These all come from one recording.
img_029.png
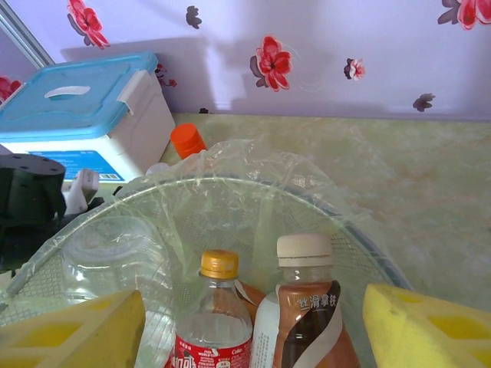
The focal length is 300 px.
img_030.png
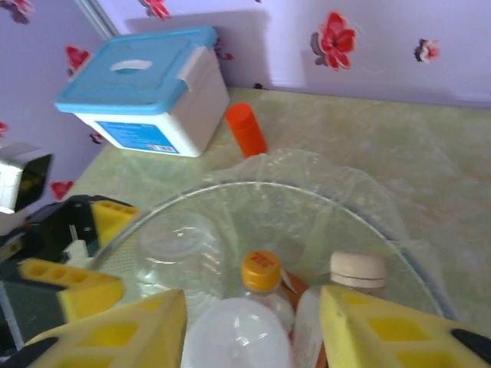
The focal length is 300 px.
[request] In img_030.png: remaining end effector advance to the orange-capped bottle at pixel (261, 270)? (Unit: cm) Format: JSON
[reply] {"result_cm": 10.9}
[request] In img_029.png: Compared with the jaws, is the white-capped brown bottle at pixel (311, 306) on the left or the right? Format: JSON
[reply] {"result": "right"}
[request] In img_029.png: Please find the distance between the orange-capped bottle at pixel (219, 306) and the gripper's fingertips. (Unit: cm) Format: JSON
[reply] {"result_cm": 15.1}
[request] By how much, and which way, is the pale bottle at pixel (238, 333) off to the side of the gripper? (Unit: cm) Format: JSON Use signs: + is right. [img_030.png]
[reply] {"right_cm": -0.6}
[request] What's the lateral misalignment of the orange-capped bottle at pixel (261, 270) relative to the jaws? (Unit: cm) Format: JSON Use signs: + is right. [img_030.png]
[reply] {"right_cm": 0.8}
